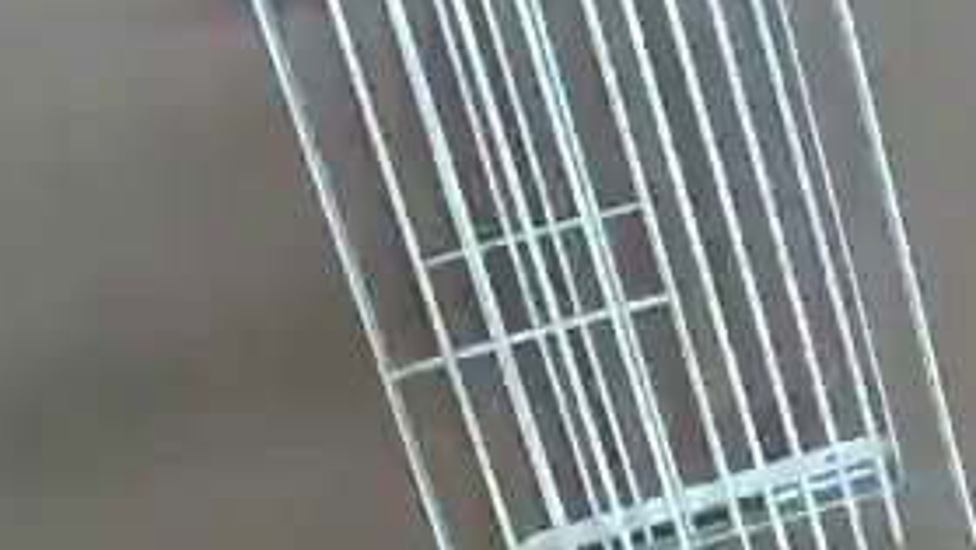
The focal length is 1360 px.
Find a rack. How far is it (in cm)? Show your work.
Position in the image: (603, 282)
Opposite edges: (381, 386), (904, 229)
Span in pixels = sqrt((904 - 381)^2 + (386 - 229)^2) = 546 px
Actual span ≈ 24.2 cm
Distance from the camera = focal length * actual span / span in pixels = 1360 * 24.2 / 546 = 60.3 cm
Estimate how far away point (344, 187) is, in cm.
58.5
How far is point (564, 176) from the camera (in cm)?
58.6
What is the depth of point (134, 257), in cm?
58.8
